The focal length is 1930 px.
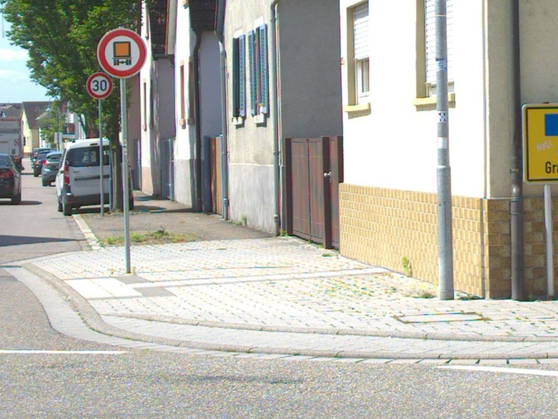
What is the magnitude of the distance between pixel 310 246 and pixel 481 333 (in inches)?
514

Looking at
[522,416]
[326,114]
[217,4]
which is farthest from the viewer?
[217,4]

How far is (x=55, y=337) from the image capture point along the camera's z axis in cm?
1613

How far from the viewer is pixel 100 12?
44.7 meters

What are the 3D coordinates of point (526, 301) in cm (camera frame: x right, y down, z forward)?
(220, 82, 1716)

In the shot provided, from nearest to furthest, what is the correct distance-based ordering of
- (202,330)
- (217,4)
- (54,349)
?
(54,349) → (202,330) → (217,4)

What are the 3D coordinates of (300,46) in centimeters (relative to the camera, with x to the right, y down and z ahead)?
(34, -259, 3086)

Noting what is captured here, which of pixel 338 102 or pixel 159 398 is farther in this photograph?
pixel 338 102

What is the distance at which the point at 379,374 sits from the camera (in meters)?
12.9

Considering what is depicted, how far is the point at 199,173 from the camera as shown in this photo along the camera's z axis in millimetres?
49785

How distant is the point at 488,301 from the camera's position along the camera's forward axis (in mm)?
17535

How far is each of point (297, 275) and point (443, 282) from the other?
8.64ft

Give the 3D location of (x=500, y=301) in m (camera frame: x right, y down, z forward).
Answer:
(2.00, 0.82, 17.38)

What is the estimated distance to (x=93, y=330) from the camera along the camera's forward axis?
16824 mm

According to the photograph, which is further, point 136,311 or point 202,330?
point 136,311

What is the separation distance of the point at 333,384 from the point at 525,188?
548 cm

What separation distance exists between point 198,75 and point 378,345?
1370 inches

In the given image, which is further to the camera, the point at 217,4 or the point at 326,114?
the point at 217,4

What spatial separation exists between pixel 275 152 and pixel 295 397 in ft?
73.2

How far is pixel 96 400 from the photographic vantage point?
38.0 feet

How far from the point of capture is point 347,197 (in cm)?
2694

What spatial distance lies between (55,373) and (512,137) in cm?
571

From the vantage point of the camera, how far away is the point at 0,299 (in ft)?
66.5
